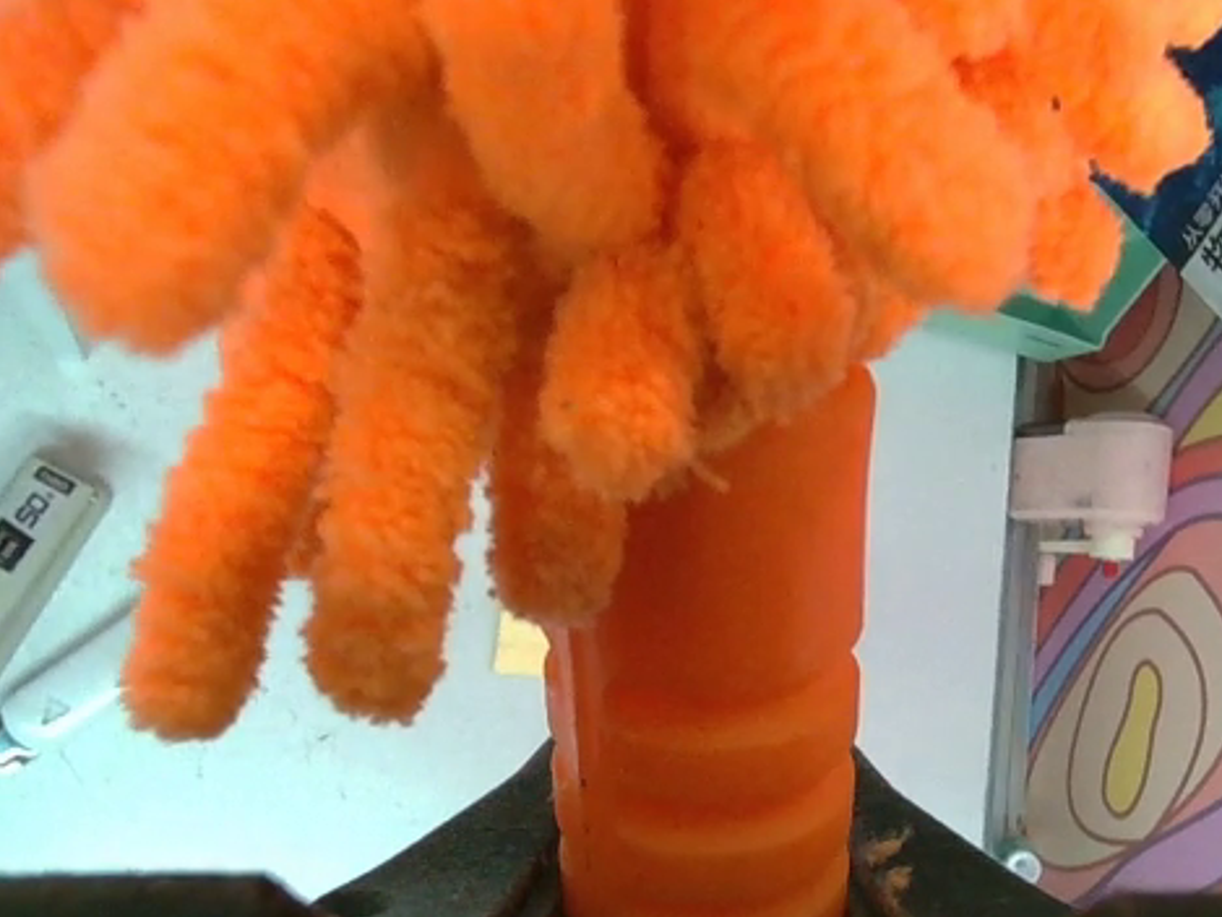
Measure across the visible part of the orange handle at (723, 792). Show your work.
Actual size ≈ 2.4 cm
Edges: (558, 784), (850, 799)
Size in pixels = sqrt((850 - 558)^2 + (799 - 784)^2) = 292 px
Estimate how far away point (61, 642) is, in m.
0.401
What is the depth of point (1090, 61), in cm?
6.3
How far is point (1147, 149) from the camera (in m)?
0.070
